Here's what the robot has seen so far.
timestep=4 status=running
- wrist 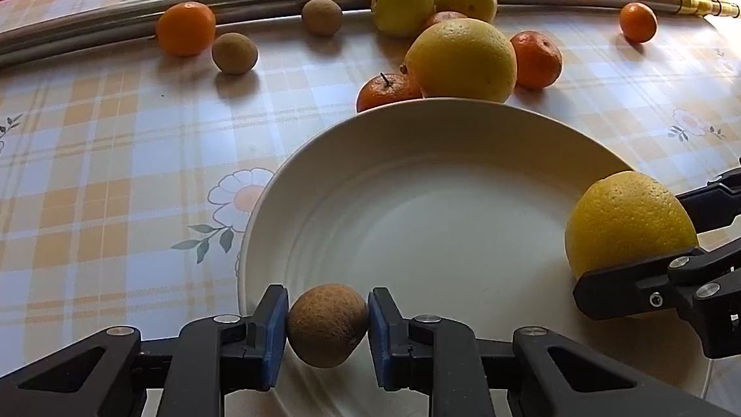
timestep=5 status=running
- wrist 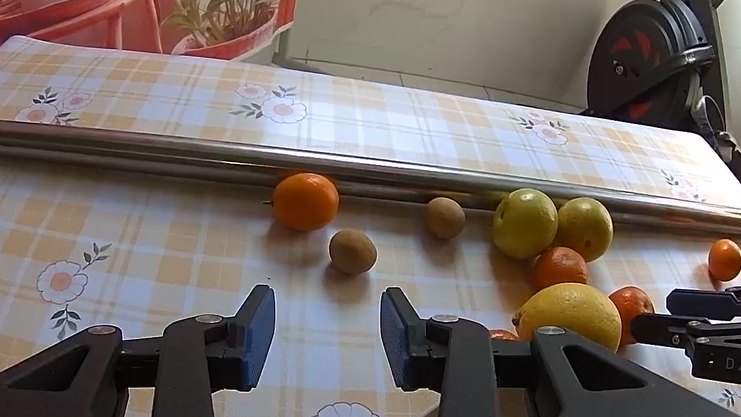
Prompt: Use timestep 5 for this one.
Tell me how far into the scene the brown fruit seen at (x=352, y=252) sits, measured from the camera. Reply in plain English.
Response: It's roughly 277 mm from the lens.

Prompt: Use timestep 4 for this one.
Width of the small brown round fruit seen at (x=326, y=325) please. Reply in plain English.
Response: That'd be about 23 mm.

